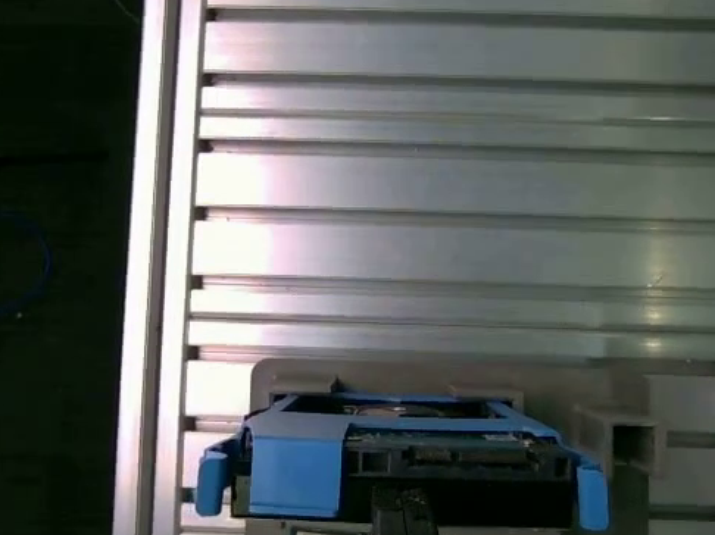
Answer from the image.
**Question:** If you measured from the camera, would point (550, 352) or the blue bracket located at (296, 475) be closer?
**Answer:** The blue bracket located at (296, 475)

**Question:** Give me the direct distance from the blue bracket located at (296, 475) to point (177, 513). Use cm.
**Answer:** Approx. 19.3 cm

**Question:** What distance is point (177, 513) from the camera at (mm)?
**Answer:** Approx. 322 mm

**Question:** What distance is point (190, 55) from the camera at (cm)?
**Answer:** Approx. 34.4 cm

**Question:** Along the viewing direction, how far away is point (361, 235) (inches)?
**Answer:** Approx. 13.1 in

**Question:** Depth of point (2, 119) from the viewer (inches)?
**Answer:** Approx. 46.1 in

